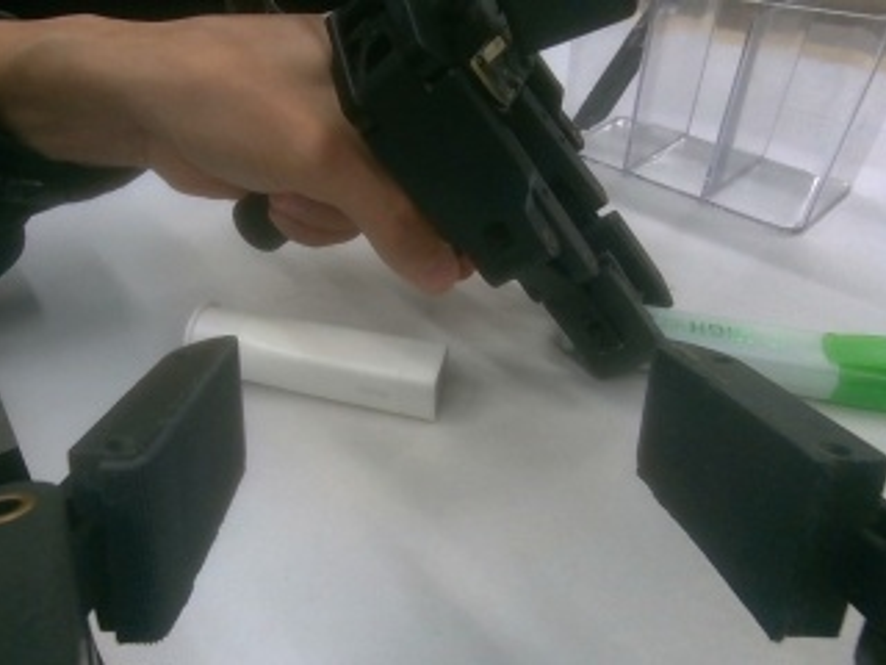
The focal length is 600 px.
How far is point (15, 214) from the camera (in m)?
0.218
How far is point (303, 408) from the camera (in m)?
0.209
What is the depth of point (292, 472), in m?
0.190
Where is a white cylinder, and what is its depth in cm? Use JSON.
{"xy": [372, 369], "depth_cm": 19.3}
